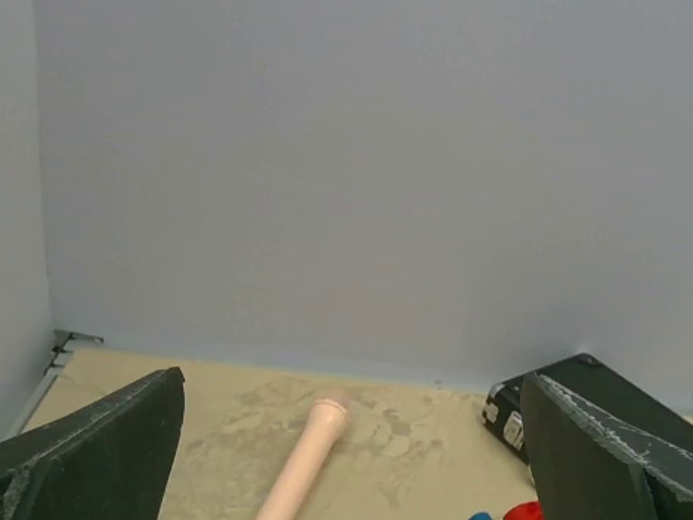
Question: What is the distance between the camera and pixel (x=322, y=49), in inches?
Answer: approx. 24.5 inches

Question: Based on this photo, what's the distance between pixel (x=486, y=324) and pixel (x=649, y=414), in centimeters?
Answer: approx. 23.0 centimeters

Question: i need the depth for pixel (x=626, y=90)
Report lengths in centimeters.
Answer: approx. 64.6 centimeters

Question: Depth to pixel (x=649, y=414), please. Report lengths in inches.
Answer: approx. 26.8 inches

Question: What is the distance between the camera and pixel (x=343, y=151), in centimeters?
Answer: approx. 67.0 centimeters

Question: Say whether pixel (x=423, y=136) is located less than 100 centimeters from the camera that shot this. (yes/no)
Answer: yes

